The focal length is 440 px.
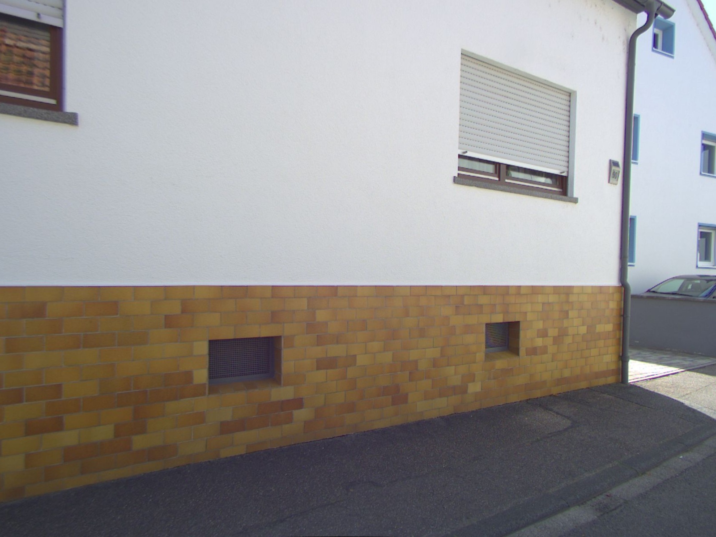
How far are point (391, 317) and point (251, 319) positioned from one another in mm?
1329

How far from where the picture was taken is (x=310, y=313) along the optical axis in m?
3.64

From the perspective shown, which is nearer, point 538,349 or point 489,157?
point 489,157

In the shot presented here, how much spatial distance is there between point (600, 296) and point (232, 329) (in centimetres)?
495

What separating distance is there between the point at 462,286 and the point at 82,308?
3.37 metres

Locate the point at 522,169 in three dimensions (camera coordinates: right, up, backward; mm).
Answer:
(2097, 1207, -5696)

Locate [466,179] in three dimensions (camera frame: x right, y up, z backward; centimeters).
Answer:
(111, 88, -457)

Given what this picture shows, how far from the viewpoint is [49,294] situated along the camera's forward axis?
267 cm

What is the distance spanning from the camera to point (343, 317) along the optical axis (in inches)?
150

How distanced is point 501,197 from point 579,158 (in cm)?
155

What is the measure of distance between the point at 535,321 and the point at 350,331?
8.38ft

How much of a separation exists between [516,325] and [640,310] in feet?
20.6

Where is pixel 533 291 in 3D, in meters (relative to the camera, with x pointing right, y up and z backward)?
(2.04, -0.26, -5.20)

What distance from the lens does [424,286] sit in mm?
4305

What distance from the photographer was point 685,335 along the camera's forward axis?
8.91 meters

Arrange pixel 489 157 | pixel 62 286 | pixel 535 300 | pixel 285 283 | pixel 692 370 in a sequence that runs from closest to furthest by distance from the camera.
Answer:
pixel 62 286 → pixel 285 283 → pixel 489 157 → pixel 535 300 → pixel 692 370

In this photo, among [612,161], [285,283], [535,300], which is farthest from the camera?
[612,161]

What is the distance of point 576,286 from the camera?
5.65 metres

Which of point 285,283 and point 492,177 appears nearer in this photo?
point 285,283

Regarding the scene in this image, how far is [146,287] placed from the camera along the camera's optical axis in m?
2.98

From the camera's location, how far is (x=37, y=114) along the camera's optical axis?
2.60 m

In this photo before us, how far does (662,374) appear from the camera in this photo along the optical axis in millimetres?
6790
